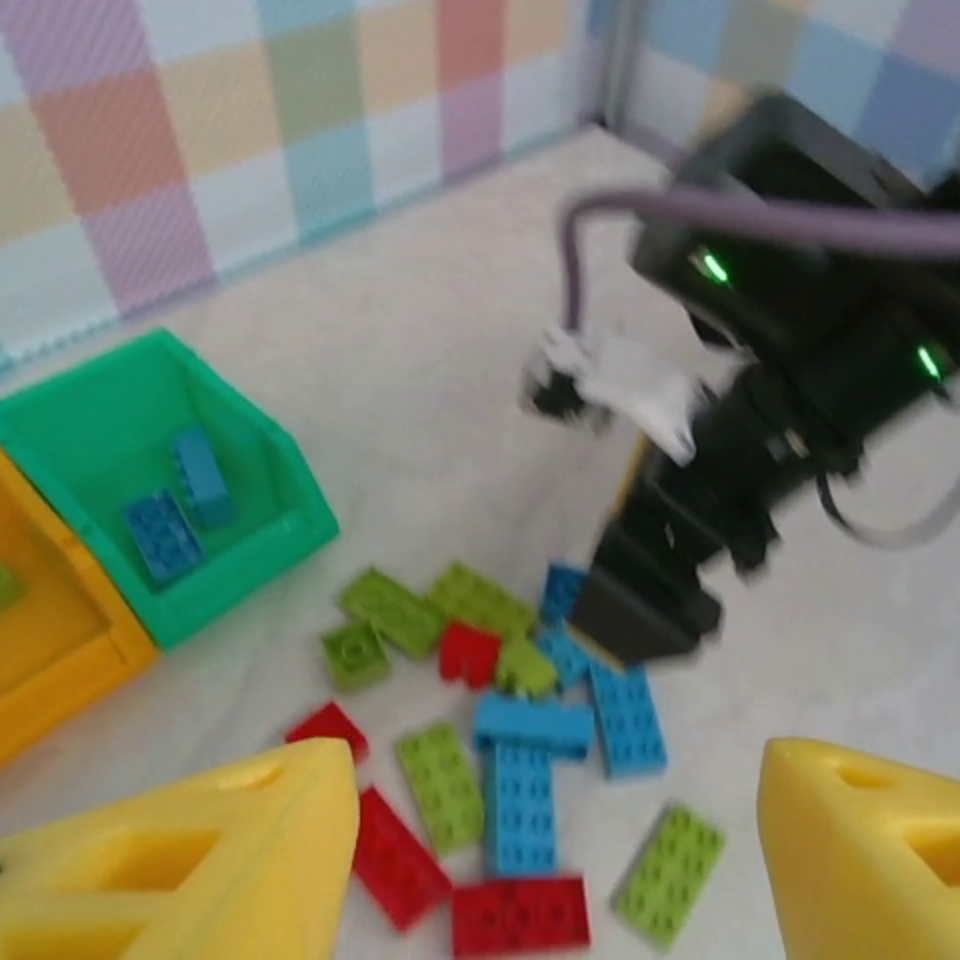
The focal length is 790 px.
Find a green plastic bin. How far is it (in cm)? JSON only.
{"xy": [89, 431], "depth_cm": 50.3}
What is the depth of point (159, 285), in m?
0.66
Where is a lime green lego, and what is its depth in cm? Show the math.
Location: (431, 755)
Opposite edges: (423, 731), (466, 847)
Span in pixels = √((466 - 423)² + (847 - 731)²) = 124 px
True span ≈ 6.4 cm
Distance = focal length · true span / span in pixels = 790 · 6.4 / 124 = 40.8 cm
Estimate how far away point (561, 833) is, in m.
0.41
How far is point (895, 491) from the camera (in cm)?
58.7
